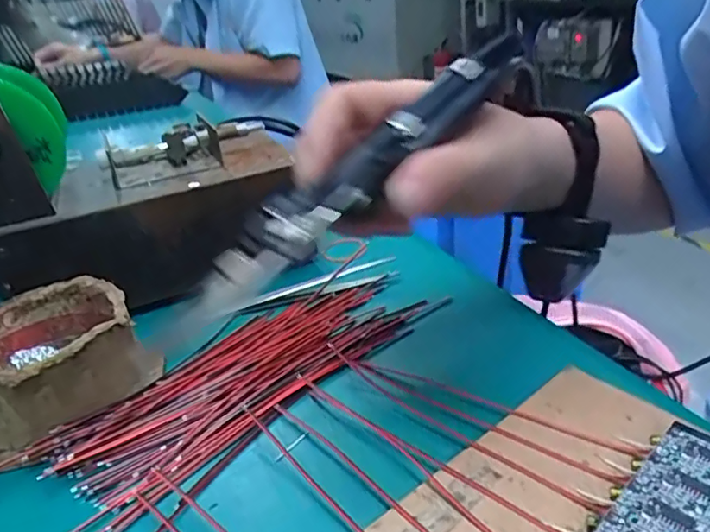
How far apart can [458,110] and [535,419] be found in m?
0.126

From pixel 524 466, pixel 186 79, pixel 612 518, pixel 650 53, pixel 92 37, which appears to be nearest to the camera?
pixel 612 518

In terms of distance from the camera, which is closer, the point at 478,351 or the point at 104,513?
the point at 104,513

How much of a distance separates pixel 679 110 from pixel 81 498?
13.89 inches

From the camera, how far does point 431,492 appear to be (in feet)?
0.648

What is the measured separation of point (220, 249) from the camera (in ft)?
1.107

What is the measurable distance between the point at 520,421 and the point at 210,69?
130.5 centimetres

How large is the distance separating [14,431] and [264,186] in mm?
178

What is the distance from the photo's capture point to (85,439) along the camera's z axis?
0.231 metres

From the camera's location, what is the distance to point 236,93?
1.287 meters

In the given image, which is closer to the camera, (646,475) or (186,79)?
(646,475)

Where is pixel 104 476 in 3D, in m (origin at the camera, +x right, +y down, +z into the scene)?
(-0.099, 0.083, 0.221)

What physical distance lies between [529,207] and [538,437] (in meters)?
0.127

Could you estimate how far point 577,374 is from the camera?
243 mm

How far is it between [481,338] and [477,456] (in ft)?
0.285

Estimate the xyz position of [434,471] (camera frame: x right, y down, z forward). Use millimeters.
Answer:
(29, 75, 207)

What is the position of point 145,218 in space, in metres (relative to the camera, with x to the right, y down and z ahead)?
(-0.117, -0.026, 0.315)

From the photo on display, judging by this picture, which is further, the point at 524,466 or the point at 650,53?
the point at 650,53

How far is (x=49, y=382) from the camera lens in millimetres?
230

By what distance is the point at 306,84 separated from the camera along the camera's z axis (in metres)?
1.470

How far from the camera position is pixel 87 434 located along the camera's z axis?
0.232 m

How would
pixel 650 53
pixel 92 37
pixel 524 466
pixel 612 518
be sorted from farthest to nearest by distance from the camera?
pixel 92 37 → pixel 650 53 → pixel 524 466 → pixel 612 518

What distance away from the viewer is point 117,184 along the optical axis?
12.98 inches
